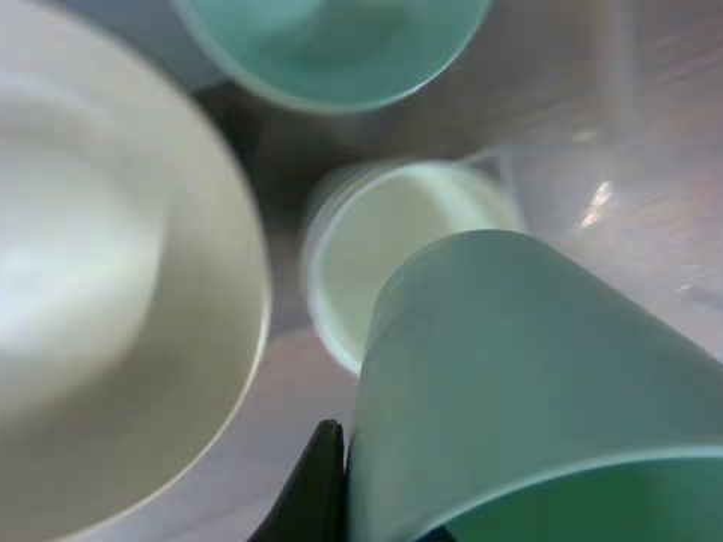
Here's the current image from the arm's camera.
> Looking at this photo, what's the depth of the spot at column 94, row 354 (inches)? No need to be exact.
9 inches.
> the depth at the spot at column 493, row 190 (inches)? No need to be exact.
11 inches.
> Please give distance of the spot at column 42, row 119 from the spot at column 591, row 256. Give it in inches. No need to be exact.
12 inches.
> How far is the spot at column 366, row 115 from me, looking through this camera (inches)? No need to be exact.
10 inches.
